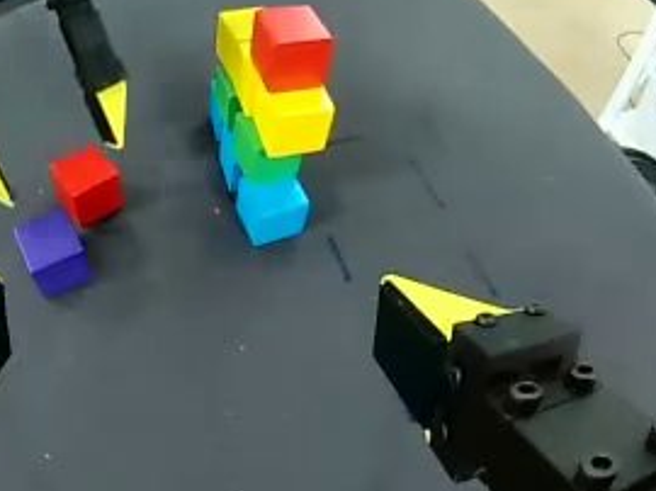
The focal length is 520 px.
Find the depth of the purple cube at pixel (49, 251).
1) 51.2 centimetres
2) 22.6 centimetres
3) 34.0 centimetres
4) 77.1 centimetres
2
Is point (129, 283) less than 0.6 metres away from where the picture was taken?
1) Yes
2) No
1
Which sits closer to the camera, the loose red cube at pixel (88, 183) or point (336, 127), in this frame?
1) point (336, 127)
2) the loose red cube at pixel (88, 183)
2
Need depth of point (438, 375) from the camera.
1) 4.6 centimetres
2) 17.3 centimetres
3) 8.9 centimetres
3
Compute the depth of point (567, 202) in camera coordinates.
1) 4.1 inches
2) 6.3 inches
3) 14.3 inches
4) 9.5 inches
3
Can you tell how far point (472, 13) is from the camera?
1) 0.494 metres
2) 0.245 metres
1
